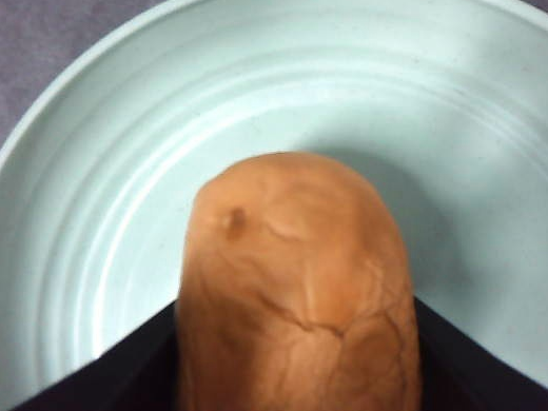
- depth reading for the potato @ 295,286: 8.2 cm
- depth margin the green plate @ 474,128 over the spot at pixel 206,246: 2.9 cm
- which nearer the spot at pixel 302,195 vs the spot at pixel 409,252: the spot at pixel 302,195
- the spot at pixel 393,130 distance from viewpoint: 12.6 cm
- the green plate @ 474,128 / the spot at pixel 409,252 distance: 3.7 cm
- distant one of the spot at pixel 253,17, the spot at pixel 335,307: the spot at pixel 253,17
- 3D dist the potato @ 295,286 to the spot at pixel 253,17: 7.6 cm
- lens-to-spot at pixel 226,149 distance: 13.8 cm
